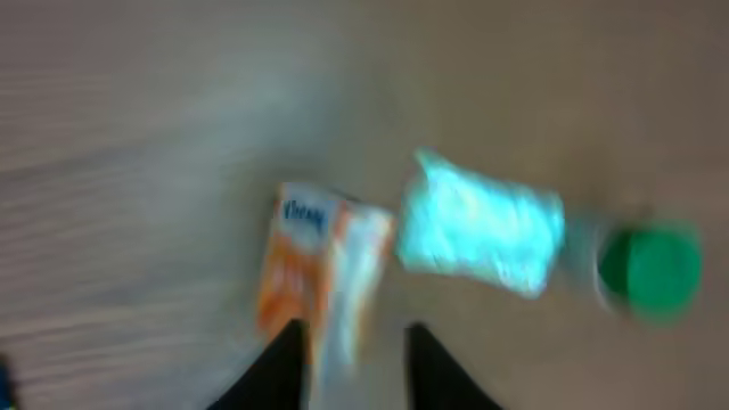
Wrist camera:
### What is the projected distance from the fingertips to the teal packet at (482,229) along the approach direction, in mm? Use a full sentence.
Along the gripper's pointing direction, the teal packet at (482,229) lies ahead of the fingertips by 172 mm.

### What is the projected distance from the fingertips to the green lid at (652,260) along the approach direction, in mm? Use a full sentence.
Along the gripper's pointing direction, the green lid at (652,260) lies ahead of the fingertips by 131 mm.

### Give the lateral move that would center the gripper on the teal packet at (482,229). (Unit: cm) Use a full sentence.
Lining my fingers up with the teal packet at (482,229) takes a sideways move of 9.0 cm right.

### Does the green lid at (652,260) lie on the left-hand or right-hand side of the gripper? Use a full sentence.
In the photo, the green lid at (652,260) is found to the right of the gripper.

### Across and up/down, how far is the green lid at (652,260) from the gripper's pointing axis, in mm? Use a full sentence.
The alignment correction needed for the green lid at (652,260) in the tool frame is 189 mm right and 61 mm down.

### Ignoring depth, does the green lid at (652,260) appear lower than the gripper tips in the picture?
No.

